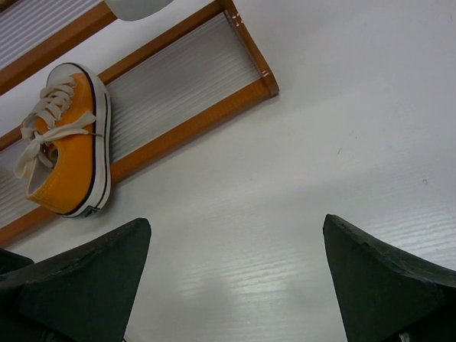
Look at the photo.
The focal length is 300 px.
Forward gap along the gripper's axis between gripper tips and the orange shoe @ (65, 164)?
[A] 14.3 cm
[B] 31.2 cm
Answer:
[A] 14.3 cm
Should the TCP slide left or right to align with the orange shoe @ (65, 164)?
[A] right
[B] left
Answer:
[B] left
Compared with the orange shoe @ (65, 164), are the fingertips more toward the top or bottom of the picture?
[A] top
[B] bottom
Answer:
[B] bottom
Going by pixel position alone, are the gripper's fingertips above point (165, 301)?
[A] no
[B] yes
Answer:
[B] yes
